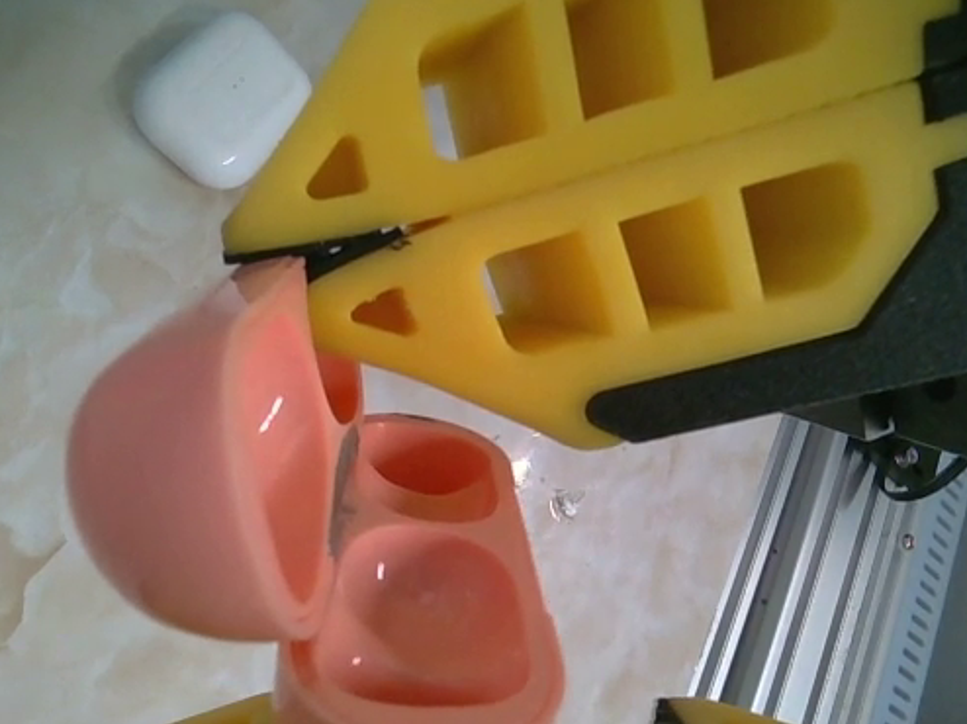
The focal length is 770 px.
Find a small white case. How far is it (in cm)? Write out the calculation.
Position in the image: (218, 102)
Edge pixels: (168, 156), (279, 45)
Apparent span = √((279 − 168)² + (156 − 45)²) = 157 px
Physical span ≈ 5.6 cm
Depth = focal length × physical span / apparent span = 770 × 5.6 / 157 = 27.5 cm
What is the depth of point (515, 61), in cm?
6.8
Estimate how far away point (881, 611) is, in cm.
43.7
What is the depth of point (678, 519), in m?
0.367
